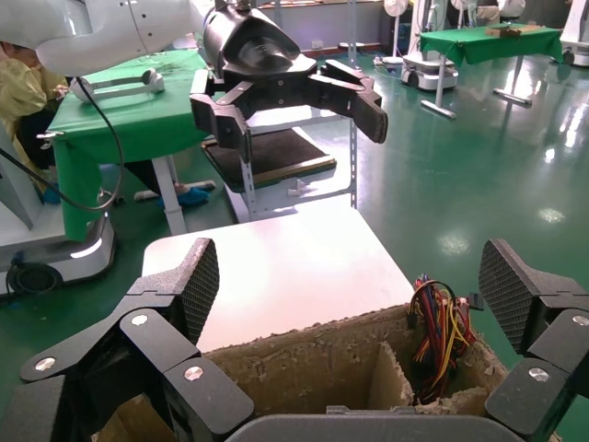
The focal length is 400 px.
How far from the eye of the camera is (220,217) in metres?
2.37

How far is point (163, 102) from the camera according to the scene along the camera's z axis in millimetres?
1473

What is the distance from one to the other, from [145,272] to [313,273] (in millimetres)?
405

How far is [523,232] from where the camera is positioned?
6.787ft

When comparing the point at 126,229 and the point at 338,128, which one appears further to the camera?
the point at 338,128

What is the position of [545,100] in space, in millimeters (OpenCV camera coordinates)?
(2491, -1195, 3807)

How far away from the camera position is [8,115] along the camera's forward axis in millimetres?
1804

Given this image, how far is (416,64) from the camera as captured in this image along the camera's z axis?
438.3 cm

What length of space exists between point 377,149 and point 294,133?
3.378 feet

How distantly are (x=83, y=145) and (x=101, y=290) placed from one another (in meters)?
0.85

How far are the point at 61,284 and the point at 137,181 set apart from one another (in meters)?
1.12

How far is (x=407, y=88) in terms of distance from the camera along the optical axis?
4390mm

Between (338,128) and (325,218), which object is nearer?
(325,218)

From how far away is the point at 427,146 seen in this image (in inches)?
120.83

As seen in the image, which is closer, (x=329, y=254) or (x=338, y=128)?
(x=329, y=254)

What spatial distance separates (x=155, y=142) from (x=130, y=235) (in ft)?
3.57

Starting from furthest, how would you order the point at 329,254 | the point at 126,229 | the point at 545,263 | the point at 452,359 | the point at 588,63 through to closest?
the point at 588,63
the point at 126,229
the point at 545,263
the point at 329,254
the point at 452,359

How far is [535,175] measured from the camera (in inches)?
101.30

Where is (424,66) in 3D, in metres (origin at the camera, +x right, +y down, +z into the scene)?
(1.426, -1.686, 4.302)

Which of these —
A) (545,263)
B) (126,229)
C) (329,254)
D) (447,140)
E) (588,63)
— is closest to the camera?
(329,254)

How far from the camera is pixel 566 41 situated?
4.97 metres

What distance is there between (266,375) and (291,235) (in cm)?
65.2

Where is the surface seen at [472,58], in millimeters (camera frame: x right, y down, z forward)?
(1574, -1436, 3441)
